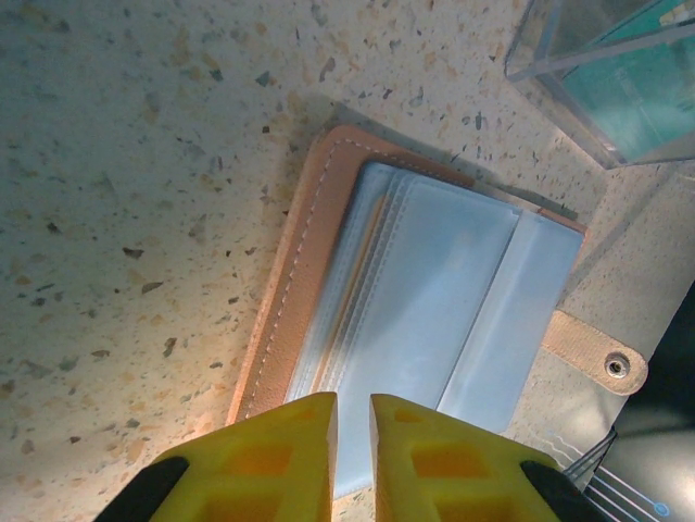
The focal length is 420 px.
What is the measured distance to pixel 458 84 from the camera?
106 mm

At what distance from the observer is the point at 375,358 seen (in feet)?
0.36

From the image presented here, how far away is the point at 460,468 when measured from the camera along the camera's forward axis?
0.230ft

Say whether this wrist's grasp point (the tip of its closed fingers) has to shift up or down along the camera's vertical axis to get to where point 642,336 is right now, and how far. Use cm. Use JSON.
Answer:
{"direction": "down", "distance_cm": 4.6}

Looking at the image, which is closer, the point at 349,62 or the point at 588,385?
the point at 349,62

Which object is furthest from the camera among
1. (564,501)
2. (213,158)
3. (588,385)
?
(588,385)

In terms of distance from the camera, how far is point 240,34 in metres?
0.07

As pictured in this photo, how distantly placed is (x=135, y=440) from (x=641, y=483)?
74.8 centimetres

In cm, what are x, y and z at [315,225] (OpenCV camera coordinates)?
(-0.7, -0.7, 8.7)

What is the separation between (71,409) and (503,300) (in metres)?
0.13

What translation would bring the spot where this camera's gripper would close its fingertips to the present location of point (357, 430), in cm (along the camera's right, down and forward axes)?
(0.2, 1.3, 2.6)

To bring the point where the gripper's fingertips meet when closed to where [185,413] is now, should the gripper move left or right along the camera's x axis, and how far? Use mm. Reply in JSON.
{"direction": "left", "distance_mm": 37}

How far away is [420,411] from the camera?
7.9 centimetres

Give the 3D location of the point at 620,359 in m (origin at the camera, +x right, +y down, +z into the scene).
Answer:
(0.120, 0.043, 0.184)

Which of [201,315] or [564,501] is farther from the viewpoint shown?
[201,315]

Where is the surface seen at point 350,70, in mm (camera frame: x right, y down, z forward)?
(1, -38, 85)

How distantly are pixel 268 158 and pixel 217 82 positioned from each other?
0.054ft

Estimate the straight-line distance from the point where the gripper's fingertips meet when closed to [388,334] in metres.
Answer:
0.02

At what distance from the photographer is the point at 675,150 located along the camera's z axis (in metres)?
0.17

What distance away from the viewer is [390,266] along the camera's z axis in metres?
0.10

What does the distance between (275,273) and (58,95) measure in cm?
4.6

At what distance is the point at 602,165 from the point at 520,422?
0.552ft

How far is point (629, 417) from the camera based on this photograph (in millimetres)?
612

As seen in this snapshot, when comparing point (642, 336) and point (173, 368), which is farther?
point (642, 336)

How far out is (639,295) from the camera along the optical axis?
0.35 m

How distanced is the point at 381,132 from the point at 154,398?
75 mm

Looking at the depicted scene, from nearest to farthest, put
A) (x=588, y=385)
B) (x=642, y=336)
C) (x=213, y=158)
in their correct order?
(x=213, y=158)
(x=588, y=385)
(x=642, y=336)
